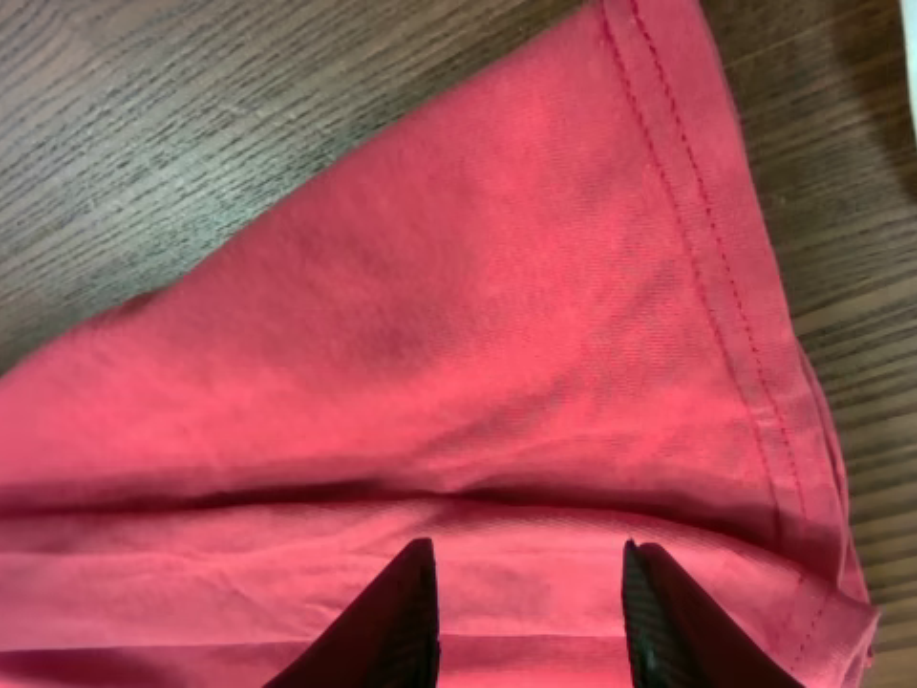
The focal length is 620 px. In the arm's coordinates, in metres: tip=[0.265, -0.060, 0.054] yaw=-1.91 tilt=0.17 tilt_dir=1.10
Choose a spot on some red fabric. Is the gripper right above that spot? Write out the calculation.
Red fabric: pixel (470, 362)
Spot straight below the gripper: (586, 389)
Error right in the image ≈ -0.029 m
Error up in the image ≈ 0.006 m
Image right, in the arm's axes = (cos(yaw), sin(yaw)) = (cos(-1.91), sin(-1.91)) = (-0.333, -0.943)
Image up, in the arm's axes = (-sin(yaw), cos(yaw)) = (0.943, -0.333)
Move = error right · image right + error up · image up = -0.029 · (-0.333, -0.943) + 0.006 · (0.943, -0.333) = (0.015, 0.025) m
Goal = tip + move = (0.265, -0.060) + (0.015, 0.025) = (0.280, -0.035) m
Length of the move = √(0.015² + 0.025²) = 0.029 m
Lined up (within 0.02 m)? 0.029 ≥ 0.02, so no
